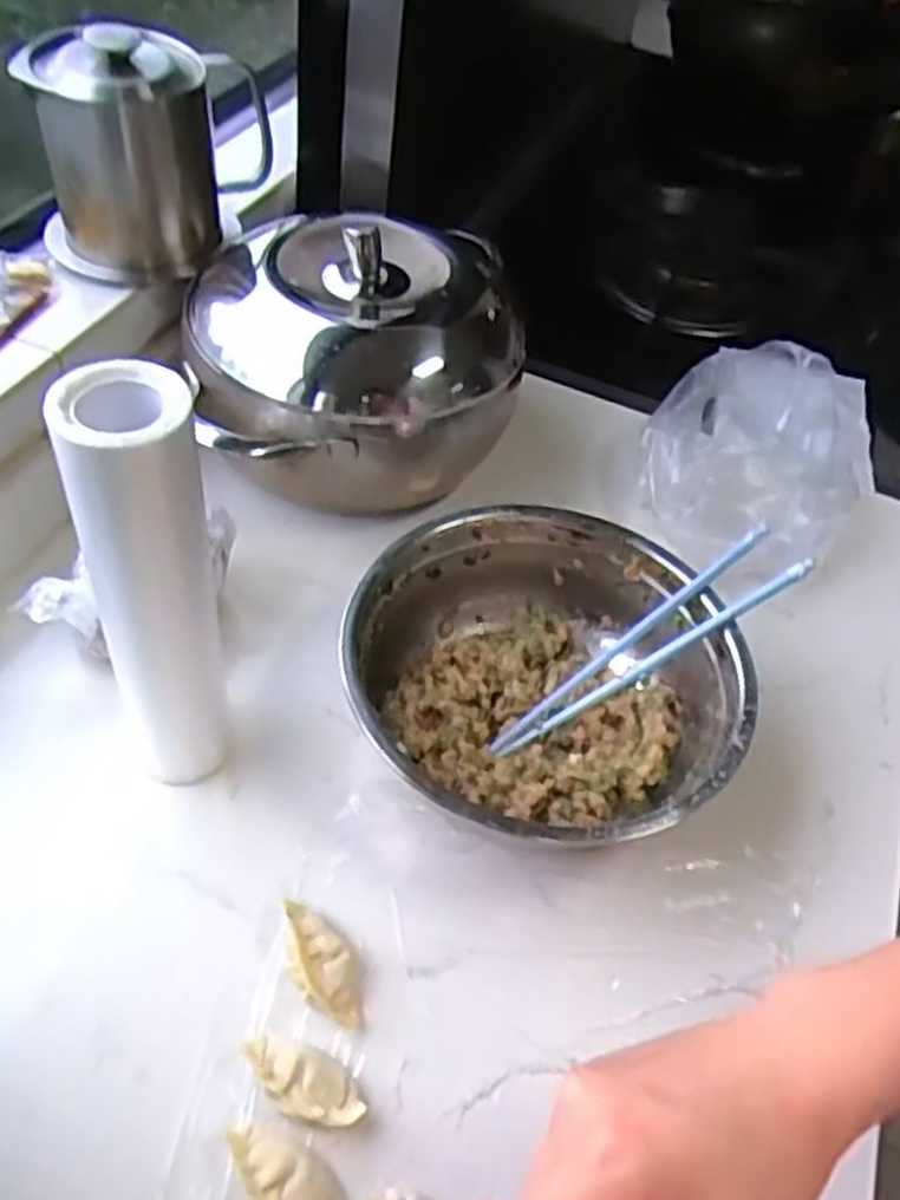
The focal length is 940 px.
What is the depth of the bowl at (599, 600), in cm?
55.5
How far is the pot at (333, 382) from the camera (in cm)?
67.5
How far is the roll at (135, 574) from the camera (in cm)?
46.2
